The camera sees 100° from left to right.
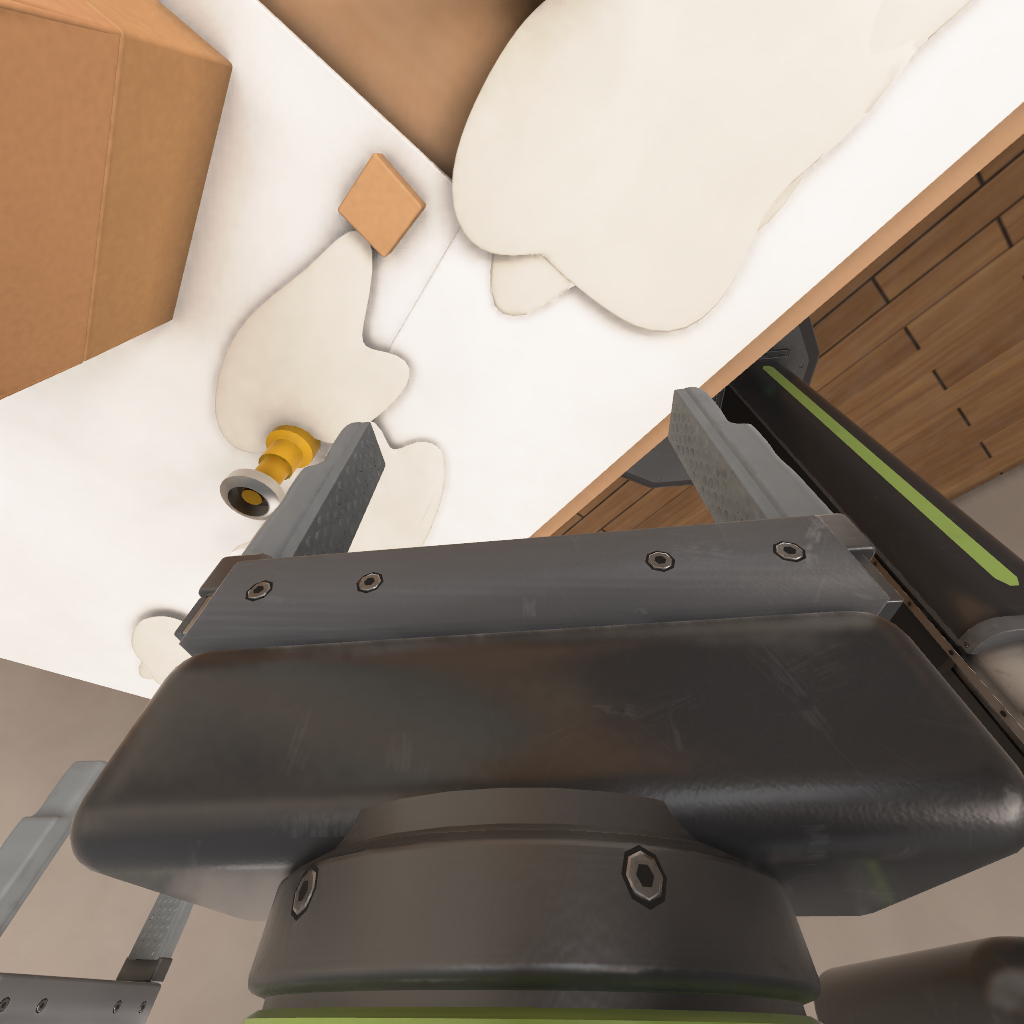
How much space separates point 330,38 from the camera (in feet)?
0.860

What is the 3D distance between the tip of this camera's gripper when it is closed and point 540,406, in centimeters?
24.9

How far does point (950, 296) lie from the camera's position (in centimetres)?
103.1

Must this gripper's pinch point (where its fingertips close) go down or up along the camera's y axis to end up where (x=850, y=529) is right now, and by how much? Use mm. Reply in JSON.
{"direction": "down", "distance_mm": 35}

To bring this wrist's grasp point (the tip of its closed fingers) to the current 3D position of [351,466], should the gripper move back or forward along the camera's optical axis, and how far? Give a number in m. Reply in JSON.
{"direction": "back", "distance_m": 0.021}

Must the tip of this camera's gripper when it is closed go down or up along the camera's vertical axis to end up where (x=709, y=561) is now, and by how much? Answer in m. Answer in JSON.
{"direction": "down", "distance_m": 0.040}

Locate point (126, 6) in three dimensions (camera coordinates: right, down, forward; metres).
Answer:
(-0.189, -0.248, 0.207)

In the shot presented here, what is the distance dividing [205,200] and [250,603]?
1.228ft

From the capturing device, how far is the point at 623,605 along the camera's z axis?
0.213 feet

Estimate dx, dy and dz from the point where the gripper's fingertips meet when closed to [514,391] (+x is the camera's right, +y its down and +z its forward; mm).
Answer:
(-1, -80, 230)

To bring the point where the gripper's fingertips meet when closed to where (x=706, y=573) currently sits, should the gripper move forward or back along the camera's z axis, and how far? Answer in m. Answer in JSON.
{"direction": "back", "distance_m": 0.093}

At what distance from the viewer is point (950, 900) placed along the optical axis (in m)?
1.040

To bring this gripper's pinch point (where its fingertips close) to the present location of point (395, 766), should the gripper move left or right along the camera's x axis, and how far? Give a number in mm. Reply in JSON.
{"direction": "left", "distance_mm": 17}

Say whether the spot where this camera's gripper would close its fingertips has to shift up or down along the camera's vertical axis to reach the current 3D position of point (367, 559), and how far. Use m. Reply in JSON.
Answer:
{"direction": "down", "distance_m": 0.040}

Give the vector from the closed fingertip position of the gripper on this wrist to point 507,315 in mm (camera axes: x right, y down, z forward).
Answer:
(-7, -130, 187)

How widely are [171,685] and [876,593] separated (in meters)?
0.104

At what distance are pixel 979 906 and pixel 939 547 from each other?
123.1 centimetres

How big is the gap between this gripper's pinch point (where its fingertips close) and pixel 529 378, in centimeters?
23.9

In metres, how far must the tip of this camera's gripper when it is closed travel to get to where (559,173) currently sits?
0.227

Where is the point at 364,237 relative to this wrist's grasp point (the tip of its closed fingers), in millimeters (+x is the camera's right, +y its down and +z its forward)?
(-108, -164, 140)
